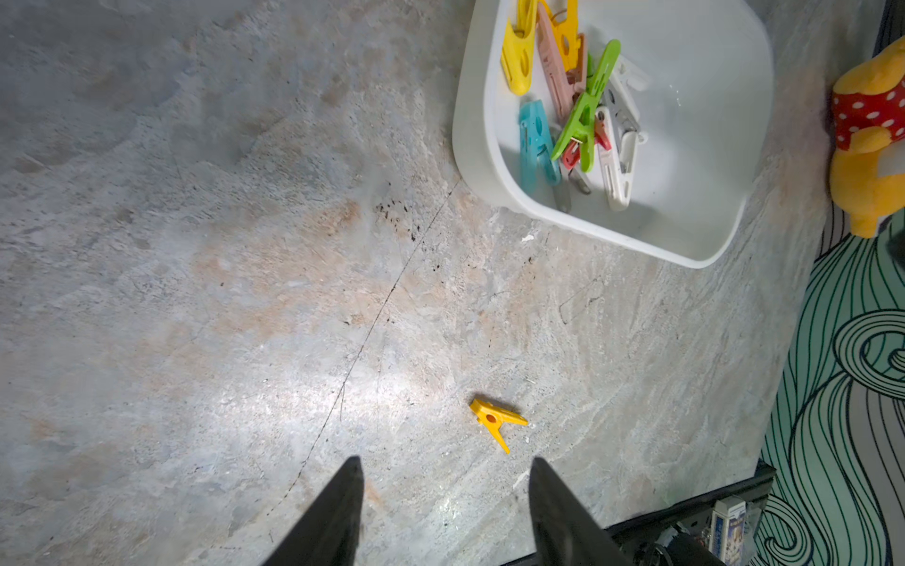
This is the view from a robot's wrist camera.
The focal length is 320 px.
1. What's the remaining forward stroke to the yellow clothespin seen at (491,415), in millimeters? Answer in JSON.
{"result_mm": 123}
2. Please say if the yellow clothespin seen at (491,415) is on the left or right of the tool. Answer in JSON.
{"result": "right"}
